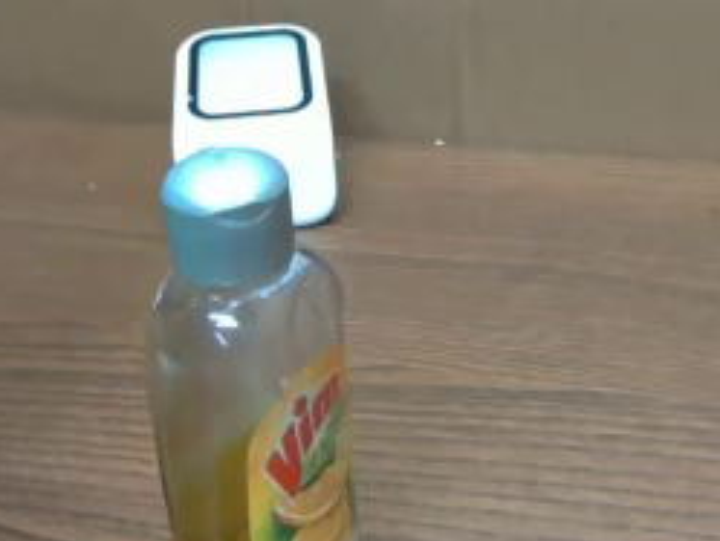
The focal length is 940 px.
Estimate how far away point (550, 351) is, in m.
0.432
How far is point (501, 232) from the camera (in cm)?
53.9
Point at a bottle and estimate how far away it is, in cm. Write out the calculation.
Pixel: (250, 383)
Endpoints: (156, 437), (346, 417)
Size in pixels = sqrt((346 - 156)**2 + (437 - 417)**2) = 191 px
Physical size ~ 5.0 cm
Depth = focal length * physical size / size in pixels = 940 * 5.0 / 191 = 24.6 cm
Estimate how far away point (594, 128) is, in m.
0.628
